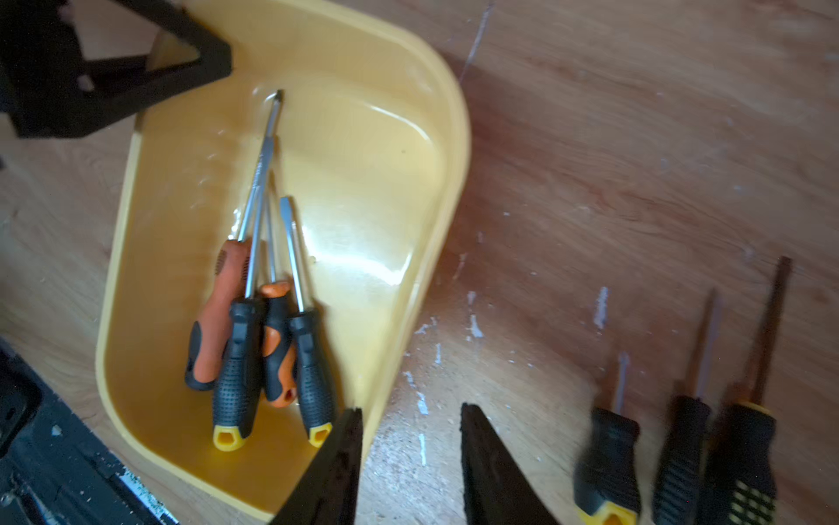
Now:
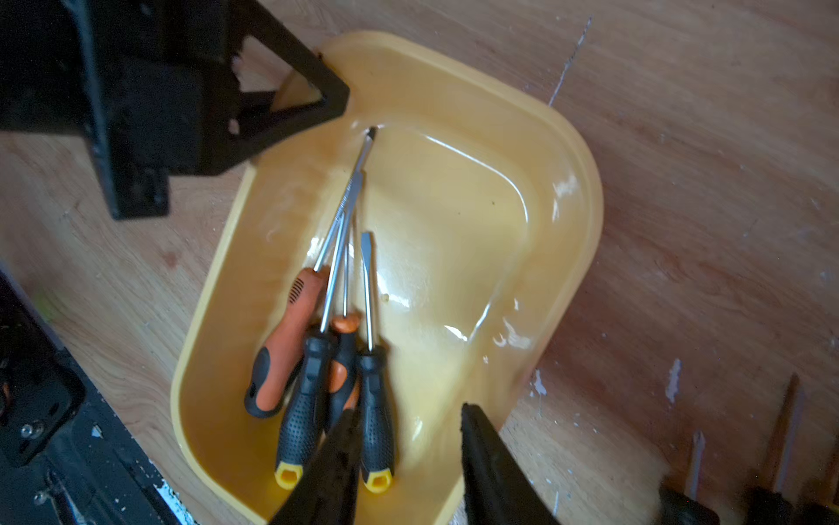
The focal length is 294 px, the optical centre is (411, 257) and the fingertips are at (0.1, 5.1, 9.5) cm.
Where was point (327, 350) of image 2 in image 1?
[252, 314]
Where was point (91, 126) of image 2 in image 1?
out of view
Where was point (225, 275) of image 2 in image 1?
[131, 247]
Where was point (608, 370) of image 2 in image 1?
[540, 306]
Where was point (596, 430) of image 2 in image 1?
[530, 364]
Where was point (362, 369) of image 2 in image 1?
[293, 330]
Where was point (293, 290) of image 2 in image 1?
[218, 262]
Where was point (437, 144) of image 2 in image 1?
[345, 100]
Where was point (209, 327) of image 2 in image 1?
[126, 302]
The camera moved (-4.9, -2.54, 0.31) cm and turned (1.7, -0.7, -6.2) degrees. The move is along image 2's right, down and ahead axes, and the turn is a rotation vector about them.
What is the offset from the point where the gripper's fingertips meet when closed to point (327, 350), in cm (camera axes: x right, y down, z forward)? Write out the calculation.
Match in image 1: (252, 314)
Lens distortion: small
Without the rotation = (252, 314) rotated by (-1.7, 0.7, 6.2) degrees = (250, 305)
Shift in x = 250 - 327 = -77 px
Pixels from centre = 250 - 411 = -161 px
Depth = (focal length · move right - pixels from centre · move ahead) / shift = (294 · (-4.9) - (-161) · 0.31) / (-77) = (-1440.6 - (-49.91)) / (-77) = -1390.69 / (-77) = 18.1 cm
Right of the camera ≈ -5.2 cm
Down from the camera ≈ 5.3 cm
From the fingertips = (right, down, depth) - fingertips = (-5.2, 5.3, 18.1) - (0.1, 5.1, 9.5) = (-5.3, 0.2, 8.6) cm
Between the fingers? no
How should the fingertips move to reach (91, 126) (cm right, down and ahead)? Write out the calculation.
Match in image 1: out of view, so can't triangulate
Depth ≈ 9.1 cm
Right of the camera ≈ -9.9 cm
Down from the camera ≈ -3.8 cm
From the fingertips = (right, down, depth) - fingertips = (-9.9, -3.8, 9.1) - (0.1, 5.1, 9.5) = (-10.0, -8.9, -0.4) cm
Between the fingers? no
